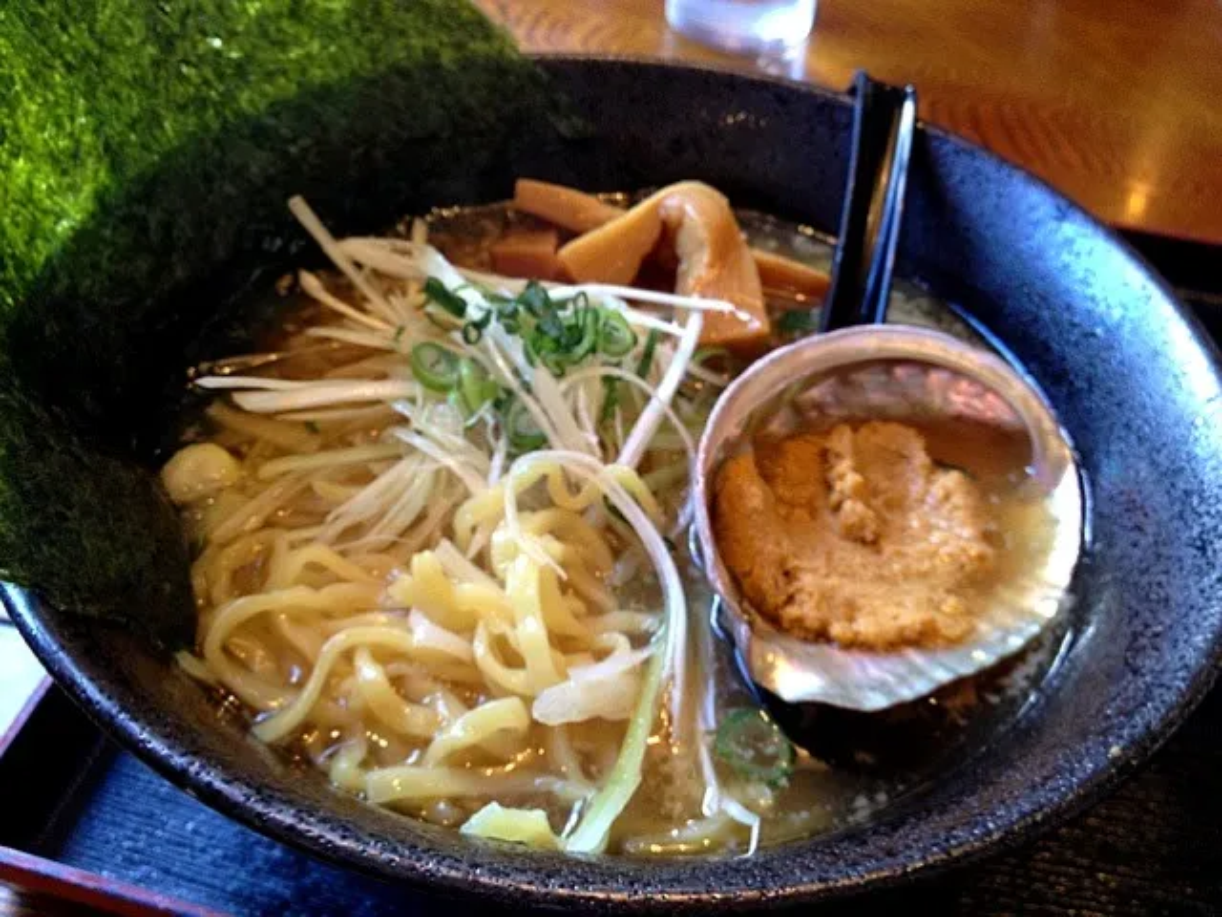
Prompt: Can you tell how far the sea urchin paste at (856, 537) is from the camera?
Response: approximately 307 mm

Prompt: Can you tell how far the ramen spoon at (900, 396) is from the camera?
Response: approximately 337 mm

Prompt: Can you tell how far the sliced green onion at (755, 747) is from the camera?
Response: approximately 292 mm

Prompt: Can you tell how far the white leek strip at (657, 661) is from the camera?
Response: approximately 298 mm

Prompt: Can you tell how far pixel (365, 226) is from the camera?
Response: approximately 391 mm

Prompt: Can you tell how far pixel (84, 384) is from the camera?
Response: approximately 312 mm

